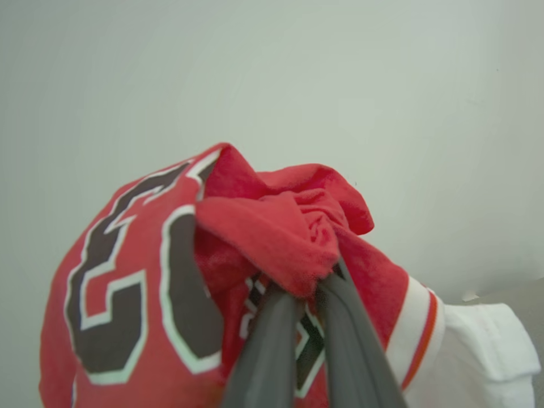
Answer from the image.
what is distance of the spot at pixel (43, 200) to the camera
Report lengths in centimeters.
46.7 centimeters, roughly.
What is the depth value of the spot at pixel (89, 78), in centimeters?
44.4 centimeters or so.
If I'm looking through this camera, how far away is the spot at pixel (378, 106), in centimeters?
63.0 centimeters from the camera.
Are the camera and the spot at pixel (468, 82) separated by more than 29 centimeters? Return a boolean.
True
